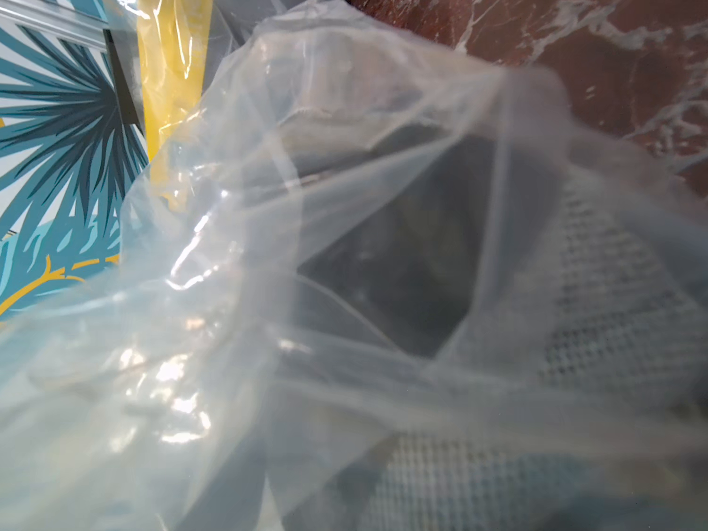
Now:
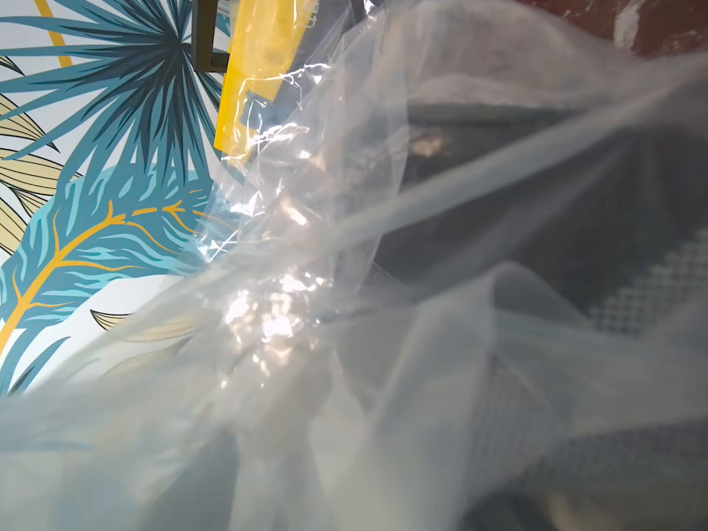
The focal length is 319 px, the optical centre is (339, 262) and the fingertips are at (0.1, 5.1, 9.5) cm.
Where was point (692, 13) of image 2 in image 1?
[497, 45]
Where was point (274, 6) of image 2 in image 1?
[162, 54]
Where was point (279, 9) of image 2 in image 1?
[167, 56]
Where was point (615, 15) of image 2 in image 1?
[453, 48]
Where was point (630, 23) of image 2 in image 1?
[463, 54]
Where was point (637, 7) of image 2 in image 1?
[465, 43]
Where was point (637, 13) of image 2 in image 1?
[465, 47]
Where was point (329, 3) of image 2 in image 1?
[215, 41]
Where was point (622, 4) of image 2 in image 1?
[455, 40]
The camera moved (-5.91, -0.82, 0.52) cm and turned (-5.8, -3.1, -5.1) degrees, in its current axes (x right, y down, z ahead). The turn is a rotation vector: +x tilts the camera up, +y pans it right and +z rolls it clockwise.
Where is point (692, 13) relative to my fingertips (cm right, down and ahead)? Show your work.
Match in image 1: (497, 45)
Lens distortion: small
Corrected for the turn = (497, 45) rotated by (5.8, 3.1, 5.1) degrees = (555, 4)
Shift in x = 555 - 692 = -137 px
Pixels from centre = 555 - 339 = 216 px
Depth = (focal length · move right - pixels from centre · move ahead) / shift = (319 · (-5.91) - 216 · 0.52) / (-137) = (-1885.29 - 112.32) / (-137) = -1997.61 / (-137) = 14.6 cm
Right of the camera ≈ 16.2 cm
Down from the camera ≈ -10.6 cm
Offset = (right, down, depth) - fingertips = (16.2, -10.6, 14.6) - (0.1, 5.1, 9.5) = (16.1, -15.7, 5.1) cm
If I closed now, would that point be between the fingertips? no
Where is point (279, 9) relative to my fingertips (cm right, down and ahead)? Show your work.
Match in image 1: (167, 56)
Lens distortion: small
Corrected for the turn = (167, 56) rotated by (5.8, 3.1, 5.1) degrees = (198, -2)
Shift in x = 198 - 279 = -81 px
Pixels from centre = 198 - 339 = -141 px
Depth = (focal length · move right - pixels from centre · move ahead) / shift = (319 · (-5.91) - (-141) · 0.52) / (-81) = (-1885.29 - (-73.32)) / (-81) = -1811.97 / (-81) = 22.4 cm
Right of the camera ≈ -4.2 cm
Down from the camera ≈ -16.6 cm
Offset = (right, down, depth) - fingertips = (-4.2, -16.6, 22.4) - (0.1, 5.1, 9.5) = (-4.3, -21.7, 12.9) cm
If I closed now, would that point be between the fingertips? no
